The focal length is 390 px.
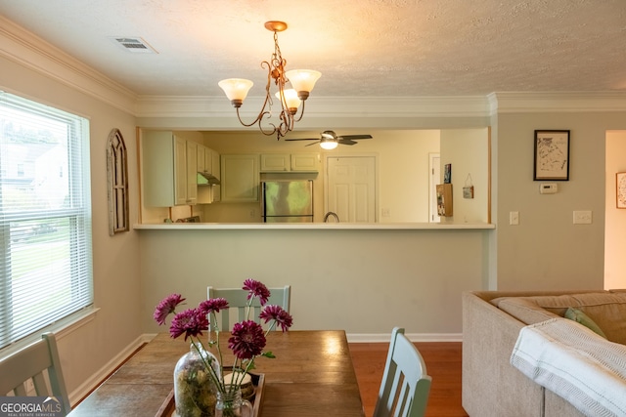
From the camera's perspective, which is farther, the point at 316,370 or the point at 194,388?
the point at 316,370

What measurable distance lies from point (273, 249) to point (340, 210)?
261 cm

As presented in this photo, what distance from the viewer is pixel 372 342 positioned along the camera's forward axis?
3709 mm

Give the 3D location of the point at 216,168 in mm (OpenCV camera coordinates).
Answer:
(-1380, -574, 5645)

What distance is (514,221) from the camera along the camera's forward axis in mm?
3521

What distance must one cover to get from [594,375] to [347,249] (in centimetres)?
249

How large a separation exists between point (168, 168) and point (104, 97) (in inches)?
35.2

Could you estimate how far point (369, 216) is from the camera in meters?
6.16

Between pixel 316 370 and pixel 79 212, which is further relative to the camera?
pixel 79 212

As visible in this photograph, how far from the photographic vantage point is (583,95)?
3.41 meters

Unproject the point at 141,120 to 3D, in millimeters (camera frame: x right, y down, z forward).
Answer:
(-1560, -800, 3580)

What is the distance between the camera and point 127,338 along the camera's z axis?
343 centimetres

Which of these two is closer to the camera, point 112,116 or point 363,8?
point 363,8

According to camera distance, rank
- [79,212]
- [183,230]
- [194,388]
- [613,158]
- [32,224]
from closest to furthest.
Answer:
[194,388] → [32,224] → [79,212] → [183,230] → [613,158]

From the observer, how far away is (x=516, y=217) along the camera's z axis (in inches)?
139

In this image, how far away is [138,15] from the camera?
6.20ft

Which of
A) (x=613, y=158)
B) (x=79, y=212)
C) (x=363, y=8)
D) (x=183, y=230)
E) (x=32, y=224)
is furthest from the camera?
(x=613, y=158)

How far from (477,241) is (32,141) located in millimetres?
3555

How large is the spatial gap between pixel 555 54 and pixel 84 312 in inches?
140

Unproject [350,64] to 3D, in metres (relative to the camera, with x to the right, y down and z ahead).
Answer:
(0.25, -0.96, 2.63)

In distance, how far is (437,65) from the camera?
8.78 ft

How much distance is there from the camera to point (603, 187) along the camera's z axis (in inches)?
137

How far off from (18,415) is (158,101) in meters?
2.81
